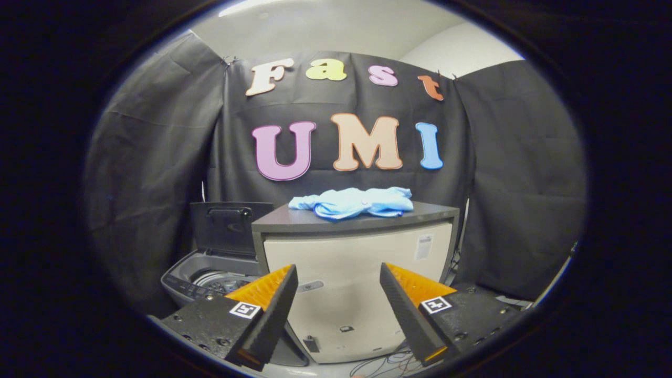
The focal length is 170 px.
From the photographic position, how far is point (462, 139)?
805mm

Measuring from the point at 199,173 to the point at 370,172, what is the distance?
31.27 inches

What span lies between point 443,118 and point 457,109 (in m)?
0.195

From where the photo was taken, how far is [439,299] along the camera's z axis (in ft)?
0.211

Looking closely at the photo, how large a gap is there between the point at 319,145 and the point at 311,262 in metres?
0.614

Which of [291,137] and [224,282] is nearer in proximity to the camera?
[224,282]

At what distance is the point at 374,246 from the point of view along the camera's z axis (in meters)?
0.255

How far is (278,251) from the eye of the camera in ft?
0.770

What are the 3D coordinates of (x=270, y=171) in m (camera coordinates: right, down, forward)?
(-0.312, -0.126, 0.722)

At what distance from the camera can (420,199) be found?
0.809 m

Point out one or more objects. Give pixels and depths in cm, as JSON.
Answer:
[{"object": "grey top-loading washing machine", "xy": [210, 278], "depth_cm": 46.8}, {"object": "crumpled light-blue garment", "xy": [357, 203], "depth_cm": 26.6}, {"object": "pale cabinet", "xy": [357, 273], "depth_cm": 25.6}]

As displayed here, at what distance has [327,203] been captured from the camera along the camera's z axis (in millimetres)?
282

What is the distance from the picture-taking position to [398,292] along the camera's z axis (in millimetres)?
91

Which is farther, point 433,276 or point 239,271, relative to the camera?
point 239,271

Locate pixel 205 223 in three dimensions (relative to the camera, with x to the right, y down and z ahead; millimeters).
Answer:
(-501, 120, 489)

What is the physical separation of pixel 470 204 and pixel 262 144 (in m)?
1.271

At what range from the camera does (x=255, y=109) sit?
25.90 inches

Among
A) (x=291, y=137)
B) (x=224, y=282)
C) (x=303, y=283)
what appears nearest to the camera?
(x=303, y=283)
